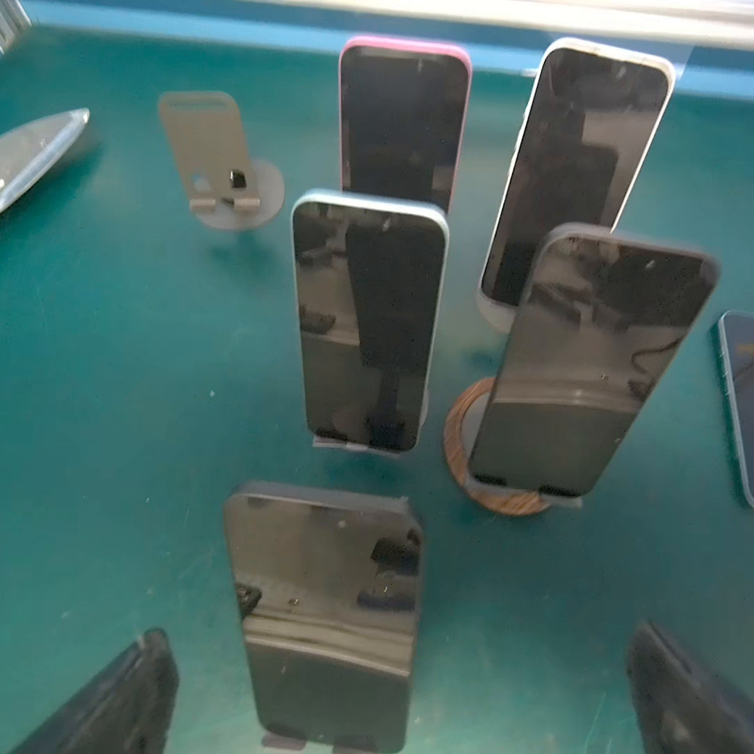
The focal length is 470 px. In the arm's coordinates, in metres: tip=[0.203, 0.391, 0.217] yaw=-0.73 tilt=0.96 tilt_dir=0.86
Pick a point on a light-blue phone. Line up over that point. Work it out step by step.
Light-blue phone: pixel (369, 318)
Going straight down, the gripper lands at: (394, 649)
Offset right in the image: about -0.011 m
Offset up in the image: about 0.135 m
Image right, in the arm's axes = (cos(yaw), sin(yaw)) = (cos(-0.73), sin(-0.73)) = (0.745, -0.667)
Image up, in the arm's axes = (-sin(yaw), cos(yaw)) = (0.667, 0.745)
Move = offset right * image right + offset up * image up = -0.011 * (0.745, -0.667) + 0.135 * (0.667, 0.745) = (0.082, 0.108) m
Target = tip + move = (0.203, 0.391) + (0.082, 0.108) = (0.285, 0.499) m
Length of the move = sqrt(0.082^2 + 0.108^2) = 0.136 m
Lined up already (within 0.02 m)? 0.136 >= 0.02, so no
